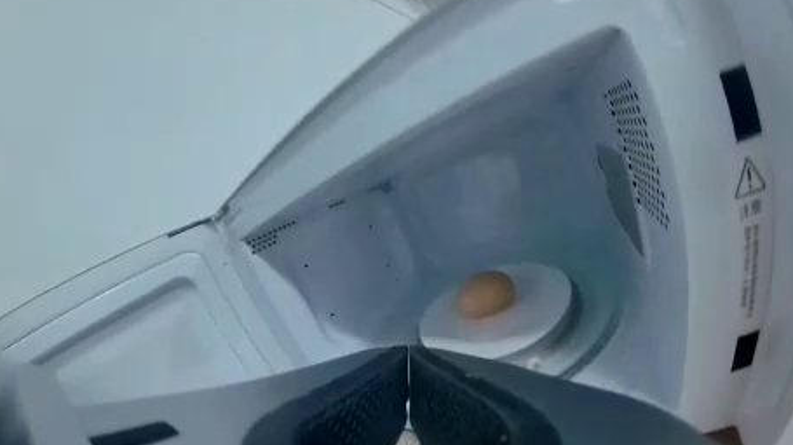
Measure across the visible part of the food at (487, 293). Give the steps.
True span ≈ 5.2 cm
Edges: (458, 304), (512, 285)
Apparent span = √((512 - 458)² + (304 - 285)²) = 57 px
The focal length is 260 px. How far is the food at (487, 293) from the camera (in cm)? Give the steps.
Depth = focal length × true span / apparent span = 260 × 5.2 / 57 = 23.7 cm
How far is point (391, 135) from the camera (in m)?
0.108
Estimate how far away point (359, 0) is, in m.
1.218
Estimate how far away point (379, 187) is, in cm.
38.2
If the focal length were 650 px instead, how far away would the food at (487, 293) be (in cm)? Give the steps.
Depth = focal length × true span / apparent span = 650 × 5.2 / 57 = 59.3 cm
